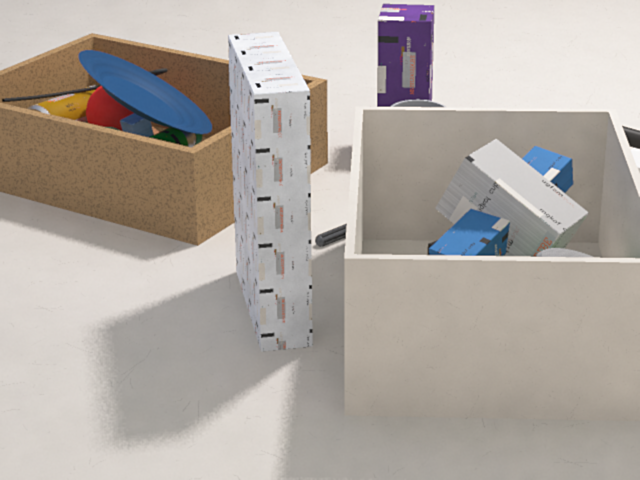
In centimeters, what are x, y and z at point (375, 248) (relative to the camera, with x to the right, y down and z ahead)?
(6.6, 1.0, 177.2)

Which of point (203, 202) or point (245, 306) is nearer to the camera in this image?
point (245, 306)

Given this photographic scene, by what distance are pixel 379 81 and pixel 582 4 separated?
0.84 metres

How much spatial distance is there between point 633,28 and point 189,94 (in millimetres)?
874

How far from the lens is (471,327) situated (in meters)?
1.40

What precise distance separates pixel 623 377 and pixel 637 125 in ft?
2.64

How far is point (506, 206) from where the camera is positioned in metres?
1.52

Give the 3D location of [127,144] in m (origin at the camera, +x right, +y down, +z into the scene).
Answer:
(-0.231, -0.115, 1.788)

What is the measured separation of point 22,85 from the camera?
2.04 metres

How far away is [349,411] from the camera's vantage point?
4.730ft

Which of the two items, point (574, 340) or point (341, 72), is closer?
point (574, 340)

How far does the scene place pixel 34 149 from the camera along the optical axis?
73.89 inches

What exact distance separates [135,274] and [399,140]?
344mm

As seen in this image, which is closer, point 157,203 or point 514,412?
point 514,412

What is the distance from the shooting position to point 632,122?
2.15 meters

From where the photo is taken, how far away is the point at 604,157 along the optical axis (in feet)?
5.69

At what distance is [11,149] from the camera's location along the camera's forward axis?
1.90 metres
